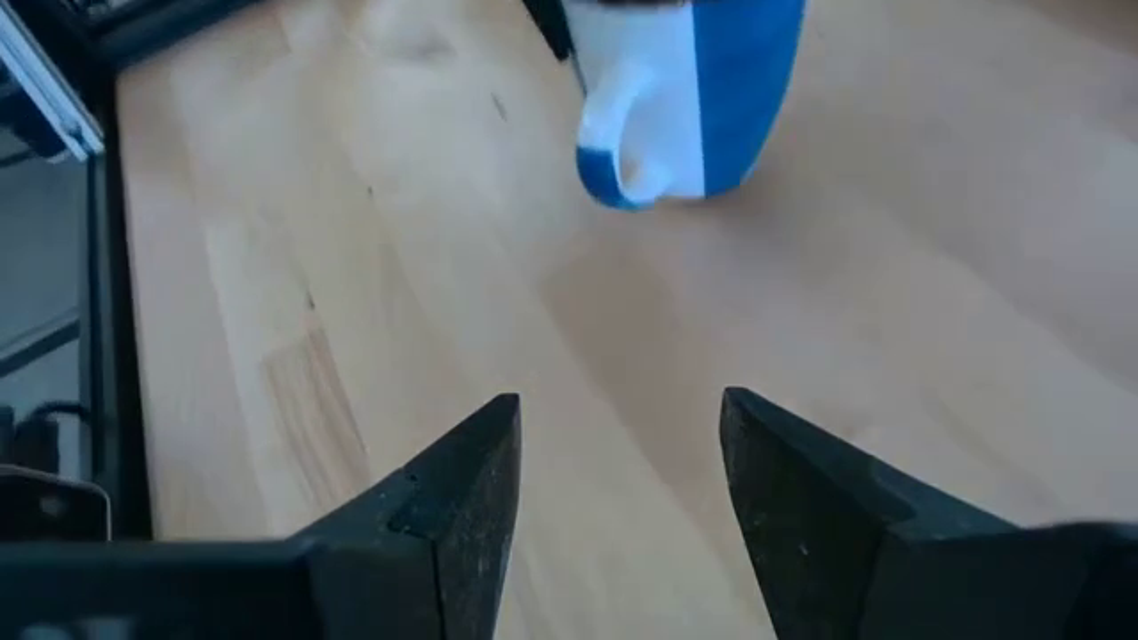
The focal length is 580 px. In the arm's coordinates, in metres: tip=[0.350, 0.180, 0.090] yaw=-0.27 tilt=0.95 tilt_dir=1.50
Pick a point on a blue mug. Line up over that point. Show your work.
Blue mug: pixel (712, 89)
Spot straight below the gripper: (684, 534)
Error right in the image ≈ 0.031 m
Error up in the image ≈ 0.129 m
Image right, in the arm's axes = (cos(yaw), sin(yaw)) = (cos(-0.27), sin(-0.27)) = (0.964, -0.267)
Image up, in the arm's axes = (-sin(yaw), cos(yaw)) = (0.267, 0.964)
Move = error right * image right + error up * image up = 0.031 * (0.964, -0.267) + 0.129 * (0.267, 0.964) = (0.064, 0.116) m
New position = tip + move = (0.350, 0.180) + (0.064, 0.116) = (0.414, 0.296) m
Distance to move = sqrt(0.064^2 + 0.116^2) = 0.132 m
Already lined up (within 0.02 m)? 0.132 >= 0.02, so no
